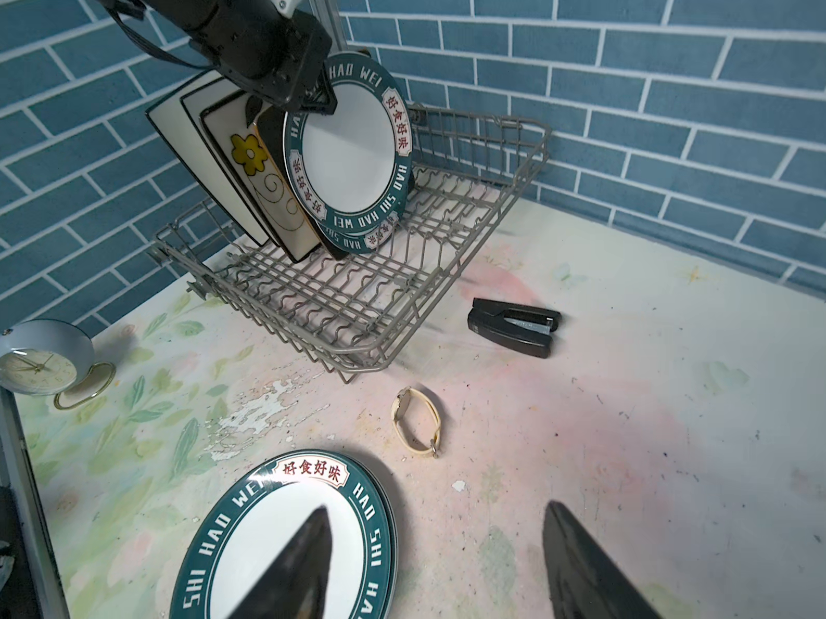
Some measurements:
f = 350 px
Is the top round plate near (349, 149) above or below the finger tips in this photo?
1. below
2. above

2

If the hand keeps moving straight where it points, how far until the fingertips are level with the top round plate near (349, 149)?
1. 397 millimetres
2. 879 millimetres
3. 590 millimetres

1

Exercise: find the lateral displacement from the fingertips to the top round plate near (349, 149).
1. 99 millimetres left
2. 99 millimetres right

1

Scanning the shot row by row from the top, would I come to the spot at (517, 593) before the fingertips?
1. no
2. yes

1

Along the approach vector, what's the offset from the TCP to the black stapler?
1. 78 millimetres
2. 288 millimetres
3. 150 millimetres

2

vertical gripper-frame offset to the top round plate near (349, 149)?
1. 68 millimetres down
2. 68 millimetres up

2

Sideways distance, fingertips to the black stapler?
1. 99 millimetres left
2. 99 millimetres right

2

